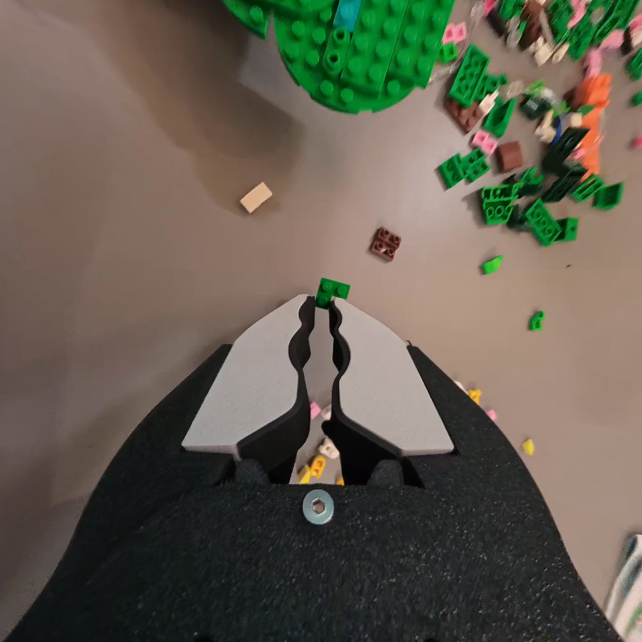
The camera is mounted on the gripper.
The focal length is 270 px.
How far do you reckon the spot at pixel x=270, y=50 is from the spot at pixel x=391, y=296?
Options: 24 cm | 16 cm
16 cm
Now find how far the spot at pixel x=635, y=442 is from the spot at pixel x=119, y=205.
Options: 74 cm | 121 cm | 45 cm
45 cm
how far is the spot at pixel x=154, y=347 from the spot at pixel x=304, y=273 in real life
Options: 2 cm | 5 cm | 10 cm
10 cm
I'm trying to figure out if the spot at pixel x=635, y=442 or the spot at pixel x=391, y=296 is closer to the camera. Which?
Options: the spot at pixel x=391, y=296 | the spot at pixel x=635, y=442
the spot at pixel x=391, y=296
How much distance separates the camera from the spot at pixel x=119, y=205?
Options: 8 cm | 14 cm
14 cm
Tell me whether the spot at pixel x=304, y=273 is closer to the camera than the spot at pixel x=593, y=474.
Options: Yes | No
Yes
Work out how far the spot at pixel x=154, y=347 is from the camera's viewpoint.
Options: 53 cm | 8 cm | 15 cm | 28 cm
15 cm
